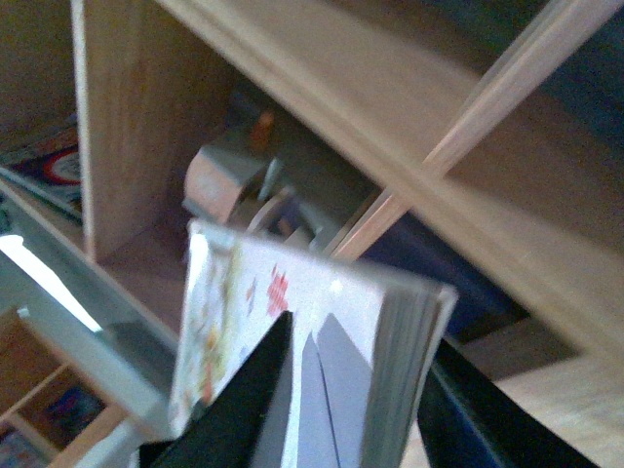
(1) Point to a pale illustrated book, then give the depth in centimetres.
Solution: (245, 312), 16 centimetres
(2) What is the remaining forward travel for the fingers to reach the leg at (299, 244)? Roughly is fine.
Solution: Not in the image
